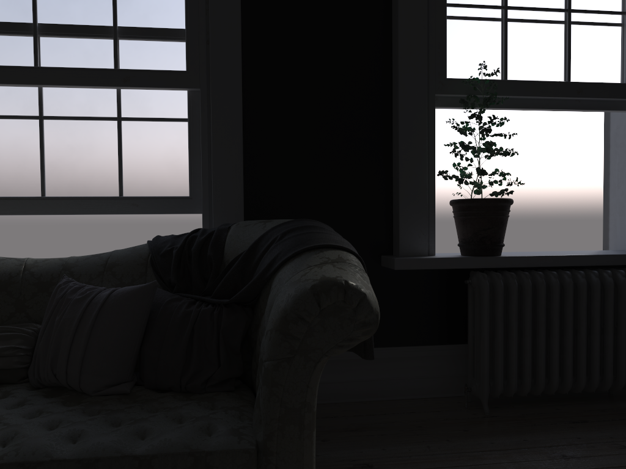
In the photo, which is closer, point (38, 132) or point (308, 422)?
point (308, 422)

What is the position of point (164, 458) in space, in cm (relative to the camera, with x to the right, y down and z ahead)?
(-45, 65, 164)

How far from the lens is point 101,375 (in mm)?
2116

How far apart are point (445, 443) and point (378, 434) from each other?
344mm

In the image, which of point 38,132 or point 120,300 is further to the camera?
point 38,132

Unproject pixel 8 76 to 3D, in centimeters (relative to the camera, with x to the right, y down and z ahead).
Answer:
(-168, -93, 298)

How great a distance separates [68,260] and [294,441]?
5.19 feet

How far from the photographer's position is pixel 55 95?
309 centimetres

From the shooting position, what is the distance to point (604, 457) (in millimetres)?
2556

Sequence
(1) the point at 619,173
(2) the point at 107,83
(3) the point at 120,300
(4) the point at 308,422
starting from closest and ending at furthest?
(4) the point at 308,422
(3) the point at 120,300
(2) the point at 107,83
(1) the point at 619,173

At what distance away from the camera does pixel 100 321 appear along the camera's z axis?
2171 millimetres

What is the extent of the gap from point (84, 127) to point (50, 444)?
201 centimetres

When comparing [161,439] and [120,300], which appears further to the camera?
[120,300]

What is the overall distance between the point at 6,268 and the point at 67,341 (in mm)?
677

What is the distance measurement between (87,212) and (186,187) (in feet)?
1.90

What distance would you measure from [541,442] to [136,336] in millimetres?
2044

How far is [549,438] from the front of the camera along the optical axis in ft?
9.12

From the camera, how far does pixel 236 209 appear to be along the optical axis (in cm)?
315

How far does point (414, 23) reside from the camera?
3249mm

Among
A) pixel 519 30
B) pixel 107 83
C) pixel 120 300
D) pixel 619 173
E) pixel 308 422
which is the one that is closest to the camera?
pixel 308 422

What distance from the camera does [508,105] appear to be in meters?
3.43

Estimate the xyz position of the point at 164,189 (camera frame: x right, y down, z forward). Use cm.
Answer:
(-88, -33, 319)

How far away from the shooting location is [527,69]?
3.42 meters
